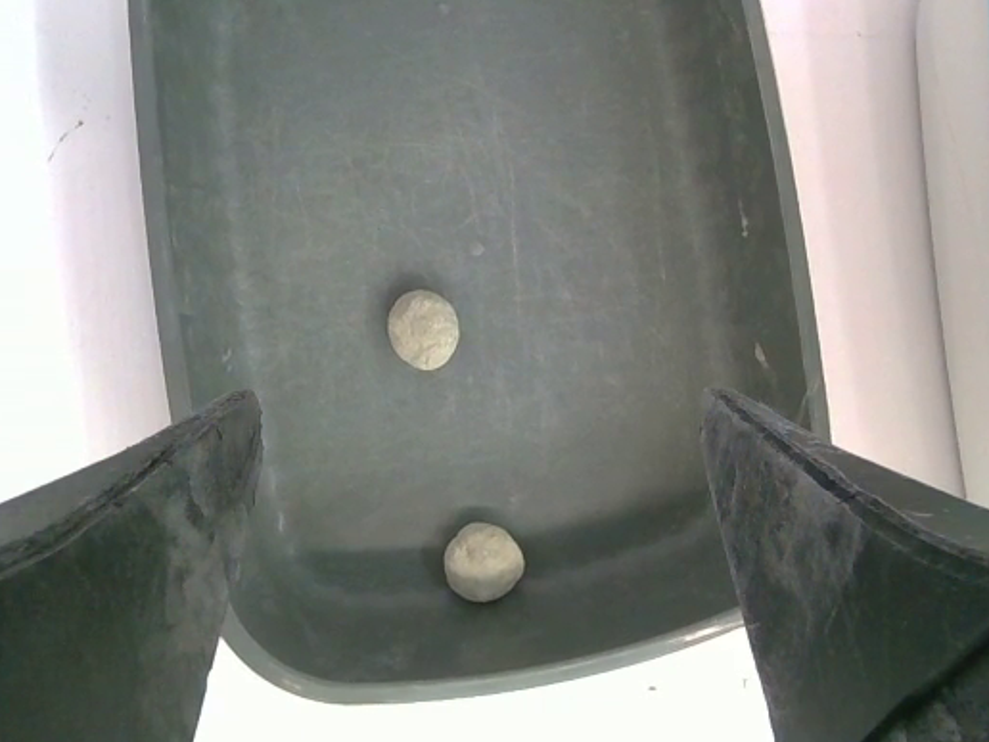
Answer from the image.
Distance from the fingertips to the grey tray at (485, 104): 24.2 cm.
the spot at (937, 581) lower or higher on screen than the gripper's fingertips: Lower.
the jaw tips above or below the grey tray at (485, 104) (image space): Below.
